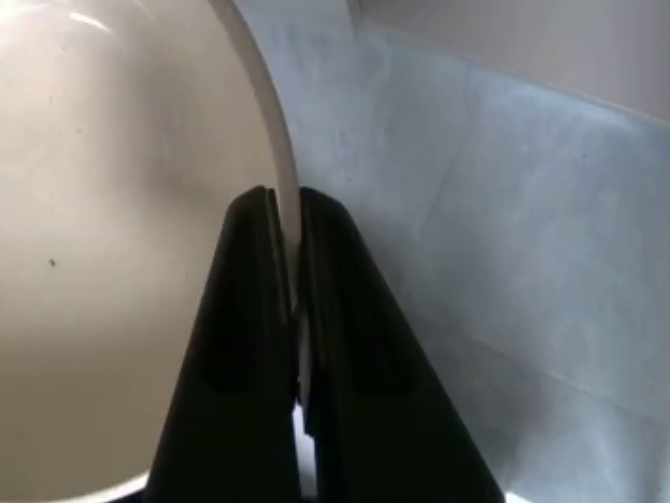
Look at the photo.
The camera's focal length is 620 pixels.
### Which has the larger distance to the camera, the surface at (556, 53) or the surface at (497, 321)?
the surface at (497, 321)

### Please report the distance between the lens and the surface at (207, 202). [centimeters]
about 16.2cm

### So is the surface at (157, 172) further from the camera than 20cm, would you say?
no

